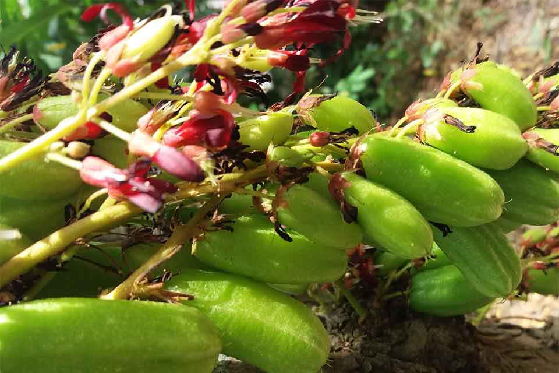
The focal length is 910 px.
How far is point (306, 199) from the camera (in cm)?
27.6
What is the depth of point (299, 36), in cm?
25.3
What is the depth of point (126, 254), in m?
0.30
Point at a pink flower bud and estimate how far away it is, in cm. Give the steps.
Position in the image: (178, 164)
Opposite edges: (156, 152), (203, 178)
Span in the image = sqrt((203 - 156)^2 + (178 - 152)^2) = 54 px
Actual span ≈ 1.4 cm
Depth = focal length * actual span / span in the image = 910 * 1.4 / 54 = 23.6 cm
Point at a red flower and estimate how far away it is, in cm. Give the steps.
Position in the image: (127, 182)
Opposite edges: (82, 166), (173, 192)
Span in the image = sqrt((173 - 82)^2 + (192 - 166)^2) = 95 px
Actual span ≈ 2.5 cm
Depth = focal length * actual span / span in the image = 910 * 2.5 / 95 = 23.9 cm
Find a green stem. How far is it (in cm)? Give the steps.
Position in the image: (163, 253)
Opposite edges: (103, 298), (221, 197)
Span in the image = sqrt((221 - 103)^2 + (298 - 197)^2) = 155 px
Actual span ≈ 4.7 cm
Depth = focal length * actual span / span in the image = 910 * 4.7 / 155 = 27.6 cm
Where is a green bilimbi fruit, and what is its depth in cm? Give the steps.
Position in the image: (269, 253)
Opposite edges: (196, 242), (345, 267)
Span in the image = sqrt((345 - 196)^2 + (267 - 242)^2) = 151 px
Actual span ≈ 4.8 cm
Depth = focal length * actual span / span in the image = 910 * 4.8 / 151 = 28.9 cm
